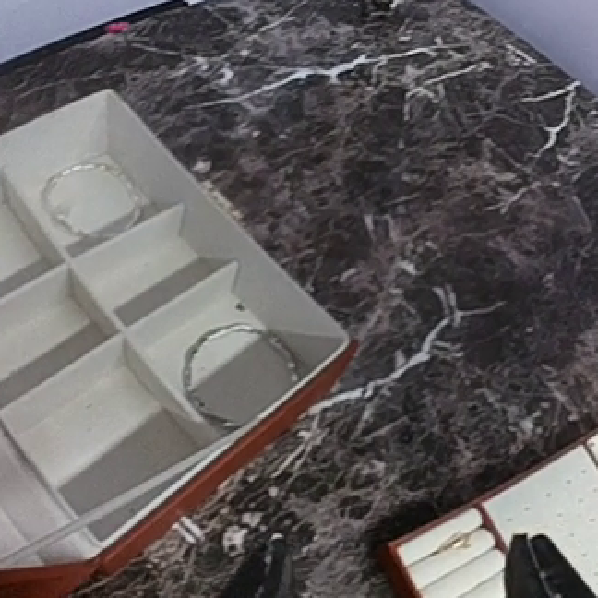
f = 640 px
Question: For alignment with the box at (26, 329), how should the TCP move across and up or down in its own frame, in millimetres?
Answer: left by 208 mm / down by 91 mm

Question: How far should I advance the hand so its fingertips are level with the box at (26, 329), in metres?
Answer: 0.20 m

